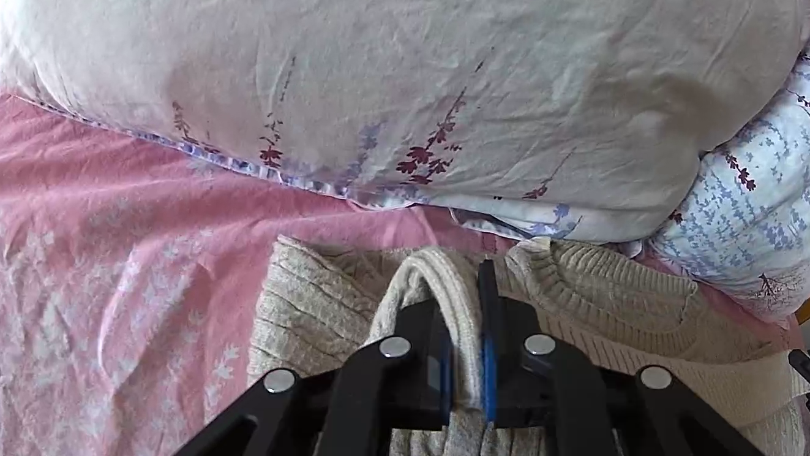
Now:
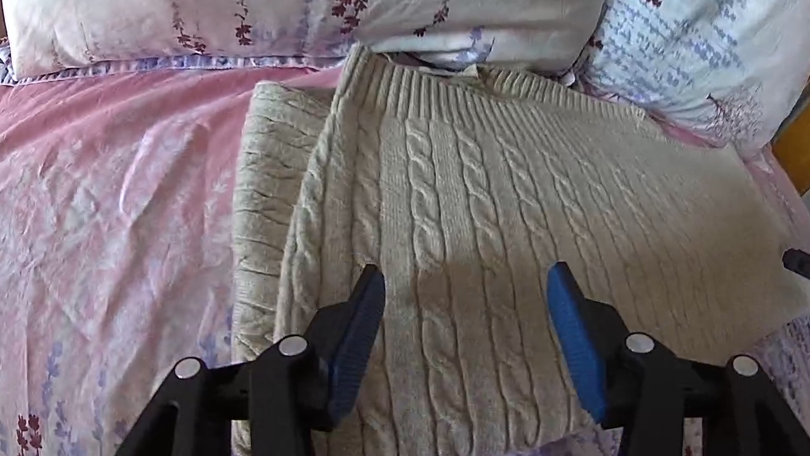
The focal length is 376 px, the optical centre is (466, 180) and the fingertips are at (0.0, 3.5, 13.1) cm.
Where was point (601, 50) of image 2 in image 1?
[678, 224]
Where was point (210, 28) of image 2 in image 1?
[226, 142]
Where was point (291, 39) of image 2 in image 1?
[335, 176]
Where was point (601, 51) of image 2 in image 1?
[678, 225]
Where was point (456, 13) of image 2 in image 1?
[554, 194]
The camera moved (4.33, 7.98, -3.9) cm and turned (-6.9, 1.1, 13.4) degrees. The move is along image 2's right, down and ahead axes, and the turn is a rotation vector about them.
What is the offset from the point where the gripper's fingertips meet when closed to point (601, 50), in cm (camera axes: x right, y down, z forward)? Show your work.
Match in image 1: (678, 224)
Lens distortion: too large to triangulate
Estimated depth ≈ 30.7 cm
Right of the camera ≈ 12.0 cm
Down from the camera ≈ -11.6 cm
From the fingertips = (right, down, depth) - fingertips = (12.0, -11.6, 30.7) - (0.0, 3.5, 13.1) = (12.0, -15.1, 17.6) cm
Between the fingers? no
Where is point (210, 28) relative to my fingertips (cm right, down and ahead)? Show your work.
Match in image 1: (226, 142)
Lens distortion: too large to triangulate
Estimated depth ≈ 16.7 cm
Right of the camera ≈ -14.8 cm
Down from the camera ≈ -8.8 cm
From the fingertips = (right, down, depth) - fingertips = (-14.8, -8.8, 16.7) - (0.0, 3.5, 13.1) = (-14.8, -12.3, 3.6) cm
Between the fingers? no
